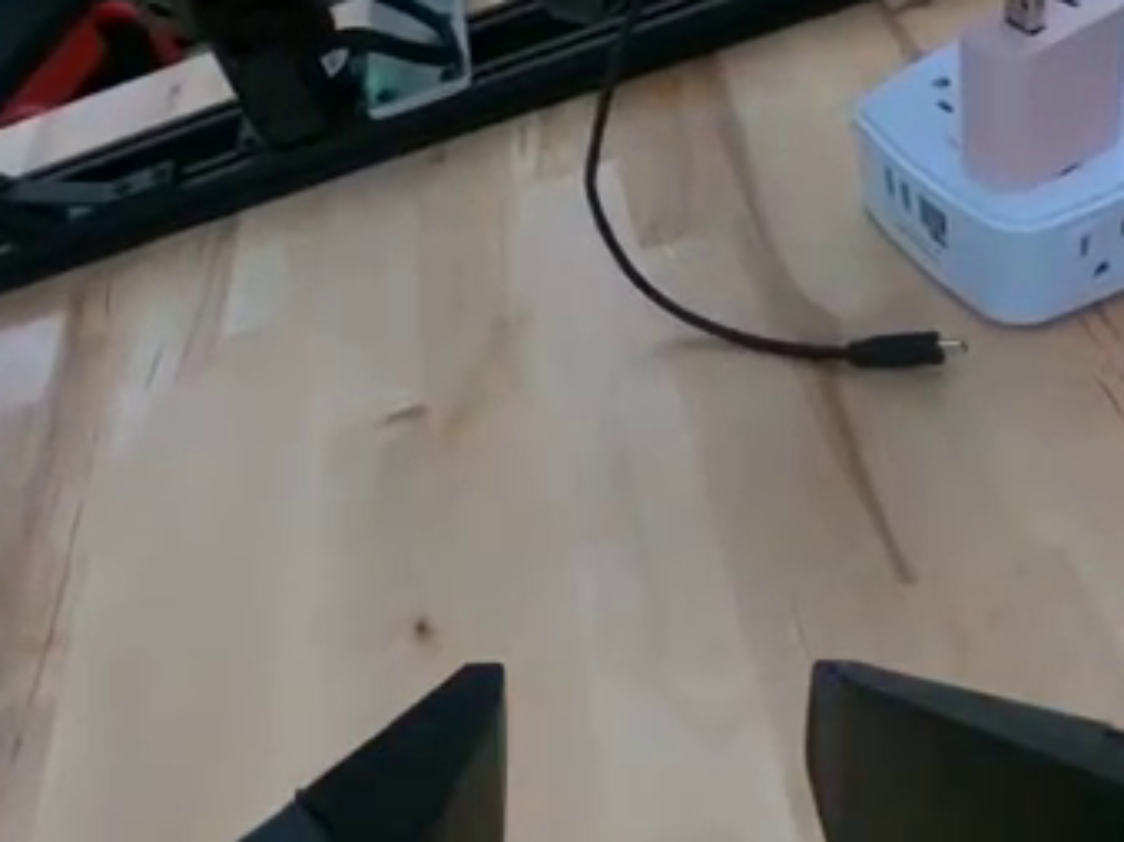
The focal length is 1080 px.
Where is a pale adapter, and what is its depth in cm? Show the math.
Position in the image: (1046, 67)
Edge pixels: (1041, 4), (1041, 183)
Size in pixels = 183 - 4 = 179 px
Physical size: about 4.8 cm
Depth = focal length * physical size / size in pixels = 1080 * 4.8 / 179 = 29.0 cm
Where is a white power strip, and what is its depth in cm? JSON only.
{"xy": [1079, 164], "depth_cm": 31.1}
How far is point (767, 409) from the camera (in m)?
0.34
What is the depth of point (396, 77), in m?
0.50
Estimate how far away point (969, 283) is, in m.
0.33
